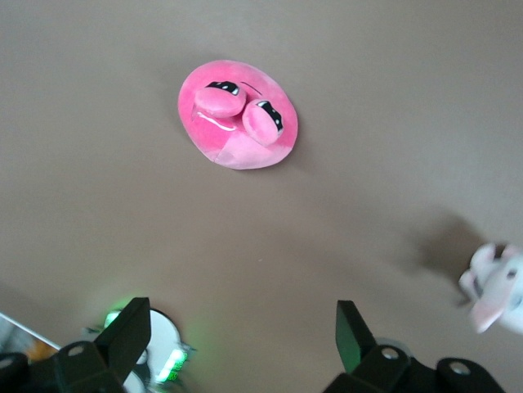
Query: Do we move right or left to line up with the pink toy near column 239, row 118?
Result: left
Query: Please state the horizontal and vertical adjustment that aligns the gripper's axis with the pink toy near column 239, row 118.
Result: left 2.2 cm, then up 14.5 cm
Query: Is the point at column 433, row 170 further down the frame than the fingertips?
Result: no
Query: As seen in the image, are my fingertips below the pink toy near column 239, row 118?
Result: yes
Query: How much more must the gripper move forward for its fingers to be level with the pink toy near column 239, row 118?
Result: about 25.6 cm
